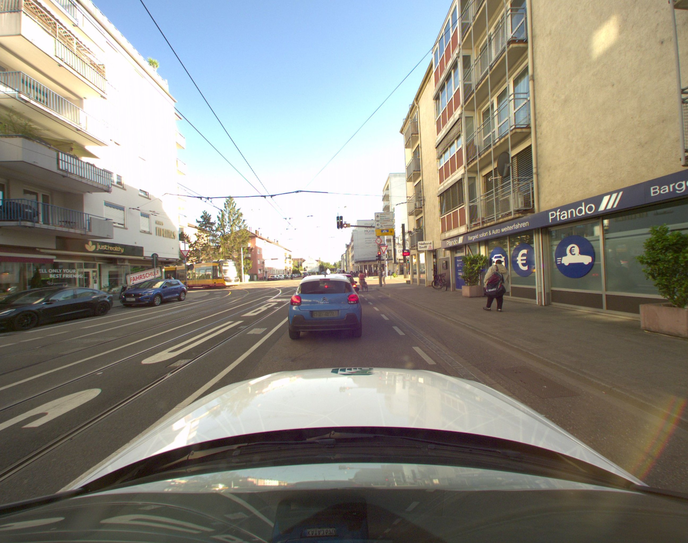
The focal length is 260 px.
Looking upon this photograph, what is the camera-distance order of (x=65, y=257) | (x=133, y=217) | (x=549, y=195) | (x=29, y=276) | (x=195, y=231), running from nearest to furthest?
(x=549, y=195) → (x=29, y=276) → (x=65, y=257) → (x=133, y=217) → (x=195, y=231)

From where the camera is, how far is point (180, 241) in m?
23.9

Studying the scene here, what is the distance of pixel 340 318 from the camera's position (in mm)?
5648

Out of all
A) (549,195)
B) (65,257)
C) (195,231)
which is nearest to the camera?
(549,195)

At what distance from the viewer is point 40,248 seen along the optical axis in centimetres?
1303

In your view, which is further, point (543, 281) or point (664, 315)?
point (543, 281)

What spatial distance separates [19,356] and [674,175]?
1311 centimetres

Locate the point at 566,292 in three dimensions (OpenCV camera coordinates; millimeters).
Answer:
(6350, 661, 7507)

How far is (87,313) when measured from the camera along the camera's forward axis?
1139 centimetres

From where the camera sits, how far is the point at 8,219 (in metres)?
12.6

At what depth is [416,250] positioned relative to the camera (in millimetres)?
21370

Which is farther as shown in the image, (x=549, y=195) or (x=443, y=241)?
(x=443, y=241)

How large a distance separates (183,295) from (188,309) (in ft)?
22.6

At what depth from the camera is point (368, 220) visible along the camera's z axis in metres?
74.3

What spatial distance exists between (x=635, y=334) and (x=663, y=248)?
5.17 feet

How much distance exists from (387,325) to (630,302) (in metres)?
5.59

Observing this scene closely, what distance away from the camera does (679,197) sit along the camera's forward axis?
4.76 m

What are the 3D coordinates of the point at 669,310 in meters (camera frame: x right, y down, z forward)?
(5.53, 0.69, 4.45)

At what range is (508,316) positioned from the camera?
7.00 meters

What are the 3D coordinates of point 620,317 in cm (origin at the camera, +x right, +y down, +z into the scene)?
(632, 109, 599)

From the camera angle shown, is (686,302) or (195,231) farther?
(195,231)

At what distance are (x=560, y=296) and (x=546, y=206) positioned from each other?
2715mm

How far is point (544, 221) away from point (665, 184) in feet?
9.10
